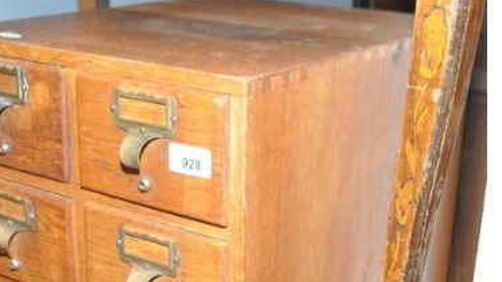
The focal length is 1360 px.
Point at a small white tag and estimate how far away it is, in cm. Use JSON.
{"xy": [190, 161], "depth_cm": 117.0}
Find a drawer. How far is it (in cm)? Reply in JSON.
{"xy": [155, 145], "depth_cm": 119.2}
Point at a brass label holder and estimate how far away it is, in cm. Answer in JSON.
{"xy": [146, 267], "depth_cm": 124.3}
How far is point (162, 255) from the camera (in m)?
1.224
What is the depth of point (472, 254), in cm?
157.1
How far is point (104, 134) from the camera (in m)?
1.229
